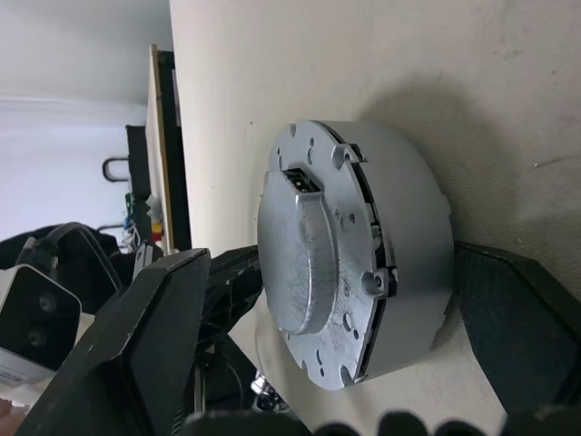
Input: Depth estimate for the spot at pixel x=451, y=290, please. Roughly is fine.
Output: The depth is 4 inches.
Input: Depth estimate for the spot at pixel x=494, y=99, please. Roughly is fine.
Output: The depth is 4 inches.
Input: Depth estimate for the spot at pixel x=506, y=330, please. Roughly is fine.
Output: The depth is 3 inches.
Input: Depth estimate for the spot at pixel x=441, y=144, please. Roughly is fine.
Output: The depth is 4 inches.
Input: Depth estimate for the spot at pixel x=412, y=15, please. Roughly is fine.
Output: The depth is 5 inches.
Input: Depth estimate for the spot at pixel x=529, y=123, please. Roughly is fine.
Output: The depth is 3 inches.
